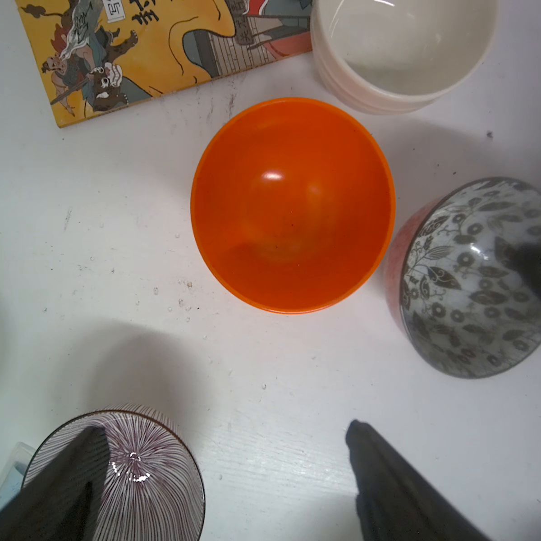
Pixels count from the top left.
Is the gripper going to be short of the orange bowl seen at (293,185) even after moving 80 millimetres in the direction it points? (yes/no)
yes
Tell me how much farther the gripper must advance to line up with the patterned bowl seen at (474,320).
11.9 centimetres
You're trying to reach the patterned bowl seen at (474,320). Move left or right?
right
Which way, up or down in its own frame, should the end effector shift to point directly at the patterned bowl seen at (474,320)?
down
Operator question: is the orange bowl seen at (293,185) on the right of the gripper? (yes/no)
yes
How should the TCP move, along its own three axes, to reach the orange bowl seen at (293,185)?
4.6 centimetres right, 3.9 centimetres up and 15.6 centimetres forward
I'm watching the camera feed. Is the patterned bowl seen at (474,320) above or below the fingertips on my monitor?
above
